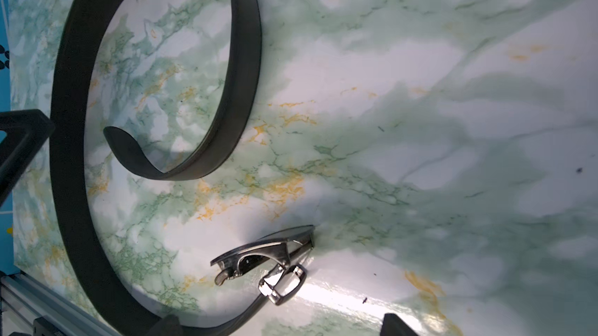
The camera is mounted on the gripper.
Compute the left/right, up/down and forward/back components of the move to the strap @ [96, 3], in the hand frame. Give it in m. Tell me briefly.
0.197 m left, 0.148 m up and 0.255 m forward to reach the strap @ [96, 3].

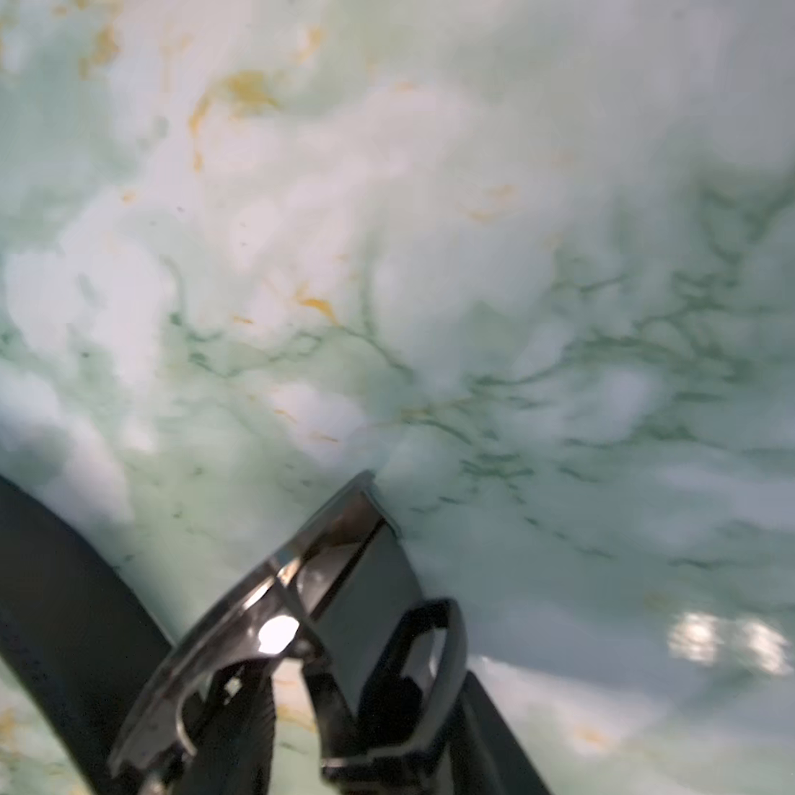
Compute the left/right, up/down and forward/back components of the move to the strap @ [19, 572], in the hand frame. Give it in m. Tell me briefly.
0.082 m left, 0.003 m up and 0.030 m forward to reach the strap @ [19, 572].

